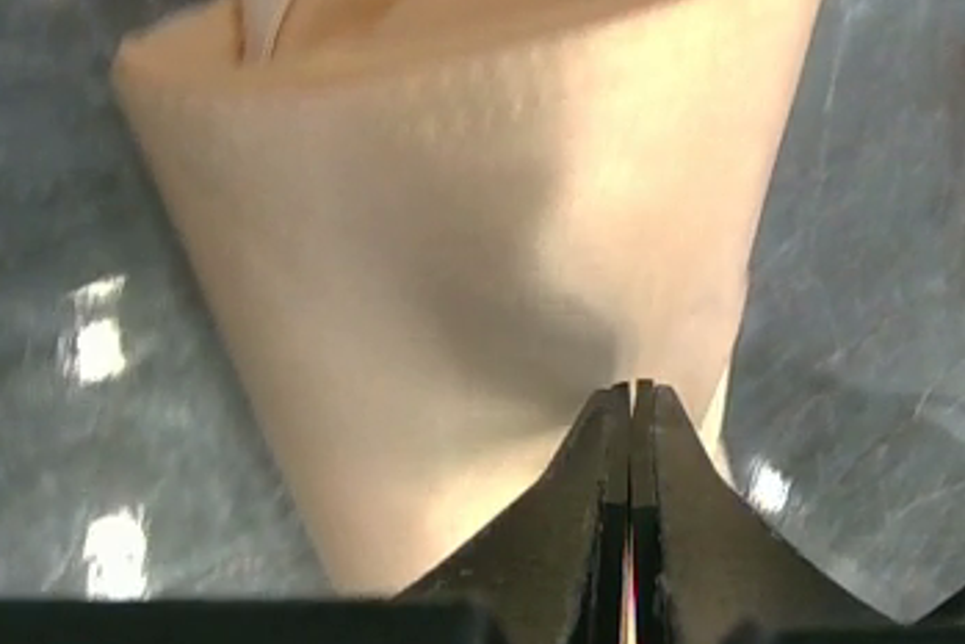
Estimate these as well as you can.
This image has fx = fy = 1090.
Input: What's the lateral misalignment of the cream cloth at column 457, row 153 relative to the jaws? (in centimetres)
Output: 1.9 cm to the left
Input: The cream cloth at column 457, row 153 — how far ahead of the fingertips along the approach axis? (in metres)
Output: 0.006 m
